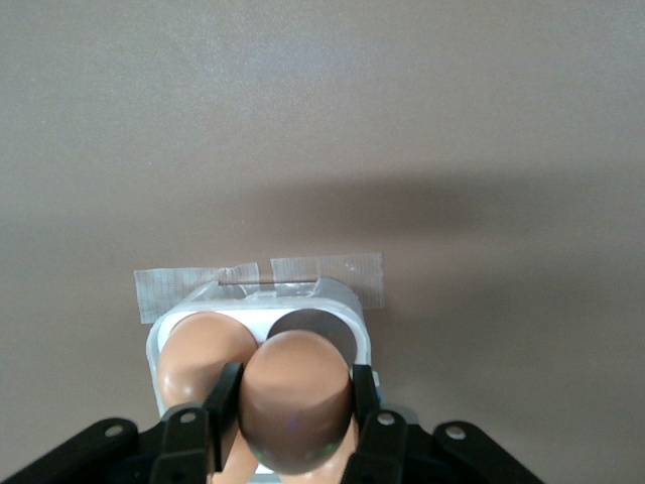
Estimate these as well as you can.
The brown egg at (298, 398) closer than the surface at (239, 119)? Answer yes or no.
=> yes
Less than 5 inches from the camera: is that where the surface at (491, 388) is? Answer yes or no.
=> no
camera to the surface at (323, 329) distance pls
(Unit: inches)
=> 6.8 inches
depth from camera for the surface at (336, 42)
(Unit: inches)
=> 6.9 inches
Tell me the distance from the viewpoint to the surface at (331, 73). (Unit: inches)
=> 7.0 inches
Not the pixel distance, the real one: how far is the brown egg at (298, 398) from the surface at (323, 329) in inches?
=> 1.6 inches
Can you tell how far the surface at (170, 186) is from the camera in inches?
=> 7.6 inches
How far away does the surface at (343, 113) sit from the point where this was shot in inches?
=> 7.2 inches
